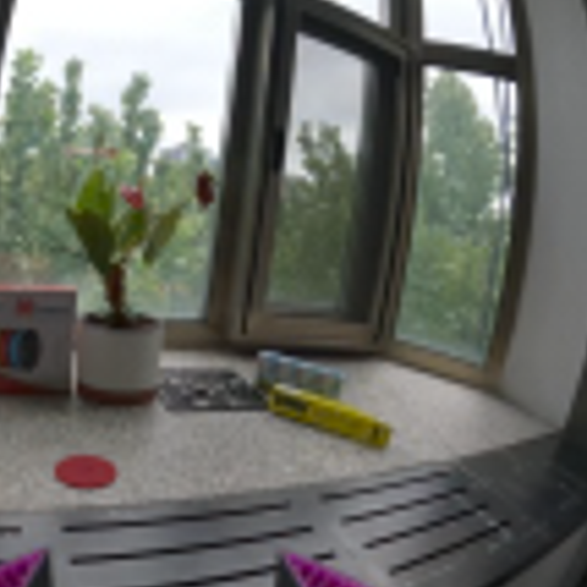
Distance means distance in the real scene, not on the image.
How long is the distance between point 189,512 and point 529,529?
58.5 cm

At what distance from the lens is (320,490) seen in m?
0.693

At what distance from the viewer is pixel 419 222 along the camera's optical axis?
5.465ft

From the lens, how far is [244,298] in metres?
1.331

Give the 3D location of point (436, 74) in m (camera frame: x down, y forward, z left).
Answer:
(-0.809, 1.567, -0.569)

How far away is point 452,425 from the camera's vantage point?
1.115 m

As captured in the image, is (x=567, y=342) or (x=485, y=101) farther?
(x=485, y=101)

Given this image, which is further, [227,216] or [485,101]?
[485,101]

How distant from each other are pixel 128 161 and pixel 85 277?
328 mm

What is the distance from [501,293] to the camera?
150.1cm

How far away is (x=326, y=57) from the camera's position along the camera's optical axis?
55.32 inches

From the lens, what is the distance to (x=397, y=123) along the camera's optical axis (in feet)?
5.023

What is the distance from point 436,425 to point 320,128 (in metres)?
0.909

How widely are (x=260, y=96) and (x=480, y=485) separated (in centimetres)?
107.8

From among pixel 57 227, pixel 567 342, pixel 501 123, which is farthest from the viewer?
pixel 501 123

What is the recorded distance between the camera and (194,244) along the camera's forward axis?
1326 mm

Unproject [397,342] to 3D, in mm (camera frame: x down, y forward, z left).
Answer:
(162, 1694, -379)

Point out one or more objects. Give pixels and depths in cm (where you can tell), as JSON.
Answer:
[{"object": "white pot", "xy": [123, 337], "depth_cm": 82.8}, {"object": "flat red round disc", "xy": [85, 469], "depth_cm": 59.8}, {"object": "small box", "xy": [30, 331], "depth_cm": 79.5}, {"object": "slatted grey panel", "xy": [167, 567], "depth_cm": 44.8}, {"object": "grey window sill", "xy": [211, 469]}]
